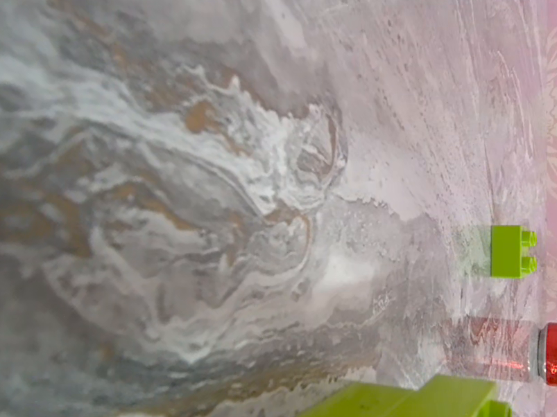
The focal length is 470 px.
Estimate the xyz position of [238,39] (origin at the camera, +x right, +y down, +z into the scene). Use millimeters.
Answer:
(-7, -31, 101)

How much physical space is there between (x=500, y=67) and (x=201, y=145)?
28.8 cm

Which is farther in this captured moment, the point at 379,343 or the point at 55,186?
the point at 379,343

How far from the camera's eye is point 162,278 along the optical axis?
85mm

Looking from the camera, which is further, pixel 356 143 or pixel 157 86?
pixel 356 143

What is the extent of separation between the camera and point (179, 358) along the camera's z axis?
0.09 meters

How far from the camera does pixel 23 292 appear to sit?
0.07 meters

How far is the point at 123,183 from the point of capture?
0.262 ft

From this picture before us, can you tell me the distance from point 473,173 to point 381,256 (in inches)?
4.92

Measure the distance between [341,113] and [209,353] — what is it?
0.07 metres

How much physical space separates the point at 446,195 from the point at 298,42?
0.12 metres

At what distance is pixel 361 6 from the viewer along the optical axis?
0.469 ft

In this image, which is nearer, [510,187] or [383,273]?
[383,273]

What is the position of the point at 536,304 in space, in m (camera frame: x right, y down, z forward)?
(0.280, 0.098, 0.455)

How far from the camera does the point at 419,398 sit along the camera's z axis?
11.5cm

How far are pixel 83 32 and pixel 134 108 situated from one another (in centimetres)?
1.1

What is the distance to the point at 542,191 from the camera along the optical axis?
19.78 inches

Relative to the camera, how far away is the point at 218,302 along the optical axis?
9.4 centimetres

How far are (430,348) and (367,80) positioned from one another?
106mm

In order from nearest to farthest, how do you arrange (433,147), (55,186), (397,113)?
1. (55,186)
2. (397,113)
3. (433,147)

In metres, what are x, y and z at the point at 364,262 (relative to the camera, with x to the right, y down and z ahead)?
(0.027, 0.016, 0.140)

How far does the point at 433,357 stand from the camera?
0.19m

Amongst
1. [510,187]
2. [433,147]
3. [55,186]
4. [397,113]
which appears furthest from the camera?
[510,187]
